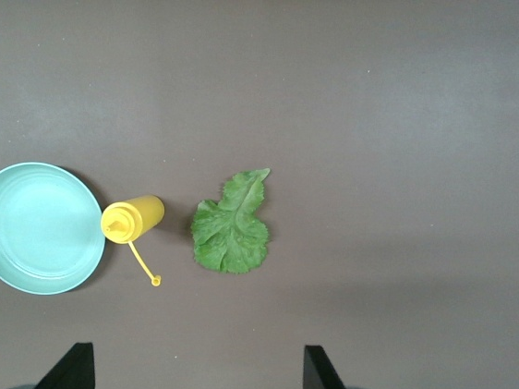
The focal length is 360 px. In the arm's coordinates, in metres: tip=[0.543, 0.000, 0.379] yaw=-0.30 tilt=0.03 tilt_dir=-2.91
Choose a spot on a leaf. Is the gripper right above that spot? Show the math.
Leaf: at (230, 237)
Where the gripper would land: (223, 230)
Gap right in the picture: about 0.010 m
Gap up in the picture: about -0.013 m
Picture right, in the arm's axes = (cos(yaw), sin(yaw)) = (cos(-0.30), sin(-0.30)) = (0.955, -0.296)
Picture up, in the arm's axes = (-sin(yaw), cos(yaw)) = (0.296, 0.955)
Move = gap right * picture right + gap up * picture up = 0.010 * (0.955, -0.296) + (-0.013) * (0.296, 0.955) = (0.006, -0.015) m
Target = tip + move = (0.543, 0.000) + (0.006, -0.015) = (0.549, -0.015) m
Distance to move = sqrt(0.006^2 + (-0.015)^2) = 0.016 m
Lined up (within 0.02 m)? 0.016 < 0.02, so yes
